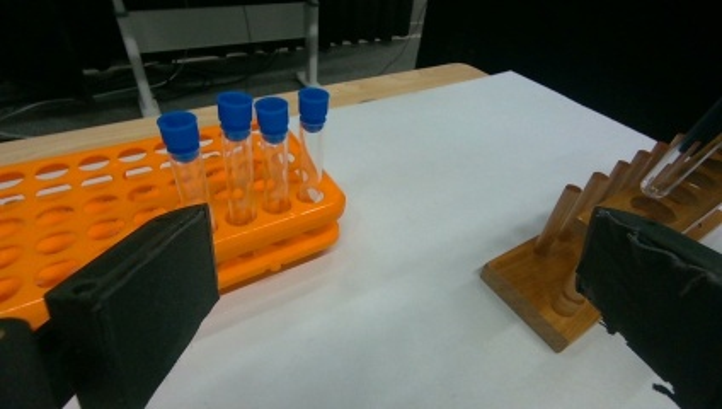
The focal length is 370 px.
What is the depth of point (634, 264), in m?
0.070
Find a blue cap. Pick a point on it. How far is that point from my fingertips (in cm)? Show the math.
Where the fingertips would meet: pixel (392, 229), depth ≈ 11.4 cm
Blue cap: pixel (271, 106), depth ≈ 18.1 cm
Ahead = object depth − fingertip depth = 18.1 − 11.4 = 6.7 cm
Right of the fingertips ≈ -5.3 cm
Down from the fingertips ≈ -5.6 cm
Straight-line distance = √(ahead² + right² + down²) = √(6.7² + (-5.3)² + (-5.6)²) = 10.2 cm
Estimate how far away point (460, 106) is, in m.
0.467
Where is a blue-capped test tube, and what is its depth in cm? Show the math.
Position in the image: (234, 101)
Edges: (225, 158), (252, 157)
Size in pixels = √((252 − 225)² + (158 − 157)²) = 27 px
True size ≈ 1.3 cm
Distance = focal length × true size ÷ size in pixels = 370 × 1.3 ÷ 27 = 17.8 cm
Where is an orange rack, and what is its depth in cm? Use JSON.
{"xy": [79, 196], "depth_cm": 21.6}
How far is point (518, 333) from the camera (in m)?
0.231
